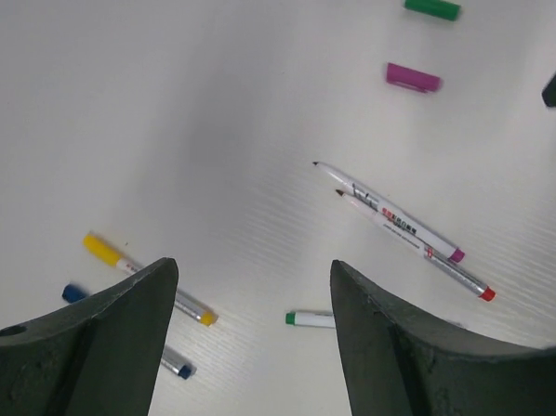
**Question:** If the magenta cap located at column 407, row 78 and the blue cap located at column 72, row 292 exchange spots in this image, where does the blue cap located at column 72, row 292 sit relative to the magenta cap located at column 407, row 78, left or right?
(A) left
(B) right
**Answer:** (B)

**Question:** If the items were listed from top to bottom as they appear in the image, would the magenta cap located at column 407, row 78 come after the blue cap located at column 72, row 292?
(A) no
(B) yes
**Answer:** (A)

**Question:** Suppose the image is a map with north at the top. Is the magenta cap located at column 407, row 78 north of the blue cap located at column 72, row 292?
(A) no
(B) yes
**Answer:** (B)

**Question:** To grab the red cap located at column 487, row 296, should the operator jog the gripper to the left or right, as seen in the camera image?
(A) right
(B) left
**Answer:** (A)

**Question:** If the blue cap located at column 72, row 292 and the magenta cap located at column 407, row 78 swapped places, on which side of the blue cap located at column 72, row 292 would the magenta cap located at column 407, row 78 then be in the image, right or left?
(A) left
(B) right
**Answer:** (A)

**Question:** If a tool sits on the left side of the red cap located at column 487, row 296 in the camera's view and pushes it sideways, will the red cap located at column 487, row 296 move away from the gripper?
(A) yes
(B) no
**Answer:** (A)

